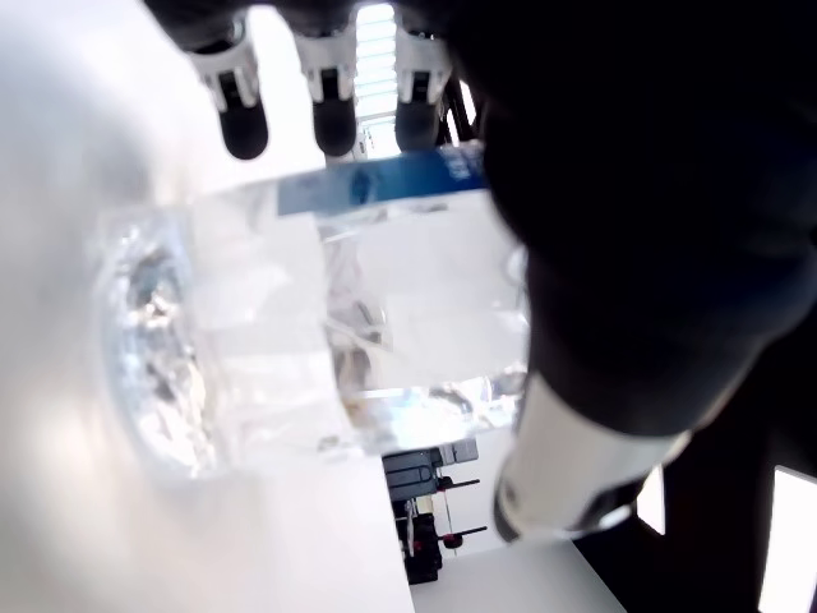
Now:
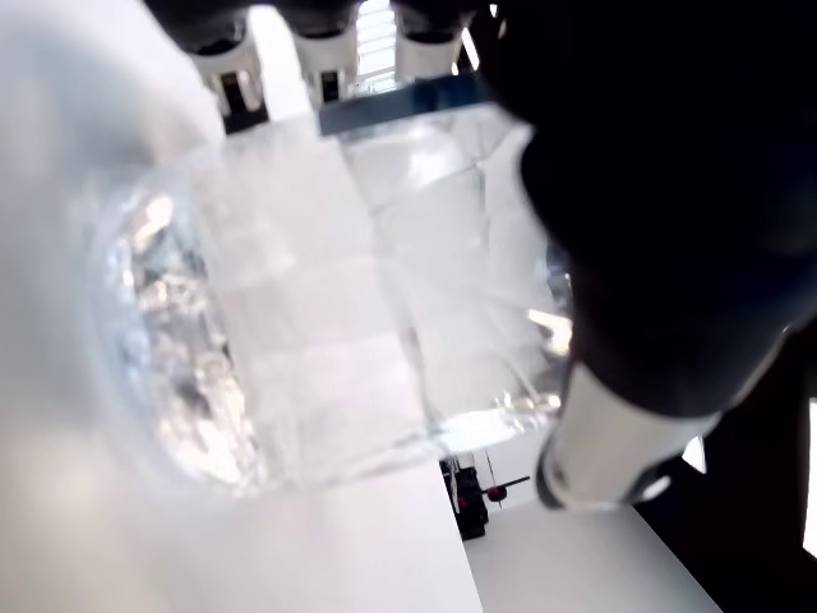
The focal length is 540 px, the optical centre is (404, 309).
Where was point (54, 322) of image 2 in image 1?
[62, 319]
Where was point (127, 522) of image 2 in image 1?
[98, 478]
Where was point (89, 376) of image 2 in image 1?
[83, 364]
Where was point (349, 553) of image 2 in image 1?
[282, 556]
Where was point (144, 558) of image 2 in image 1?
[108, 508]
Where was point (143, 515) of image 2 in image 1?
[111, 475]
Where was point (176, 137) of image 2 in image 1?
[166, 177]
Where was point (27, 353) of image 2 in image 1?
[41, 339]
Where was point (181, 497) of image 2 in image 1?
[142, 470]
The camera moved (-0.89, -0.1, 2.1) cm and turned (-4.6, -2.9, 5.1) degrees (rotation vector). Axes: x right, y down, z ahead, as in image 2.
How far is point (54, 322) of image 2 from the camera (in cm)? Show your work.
Same point in image 1: (62, 319)
Lens distortion: too large to triangulate
Estimated depth: about 5.3 cm
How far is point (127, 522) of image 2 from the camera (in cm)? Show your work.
Same point in image 1: (98, 478)
Lens distortion: too large to triangulate
Estimated depth: about 5.5 cm
